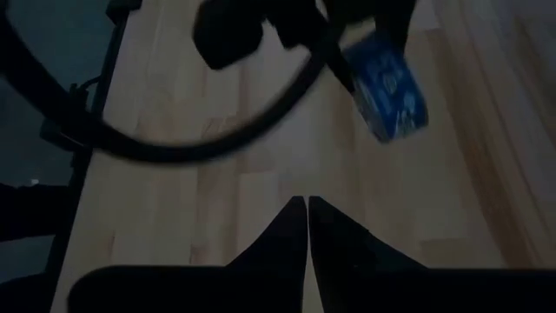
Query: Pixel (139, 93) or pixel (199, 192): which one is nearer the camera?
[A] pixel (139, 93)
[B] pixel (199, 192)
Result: [B]
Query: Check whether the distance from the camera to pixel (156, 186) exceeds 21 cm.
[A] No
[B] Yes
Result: [B]
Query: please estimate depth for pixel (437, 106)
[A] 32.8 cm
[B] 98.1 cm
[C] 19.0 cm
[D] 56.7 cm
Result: [A]
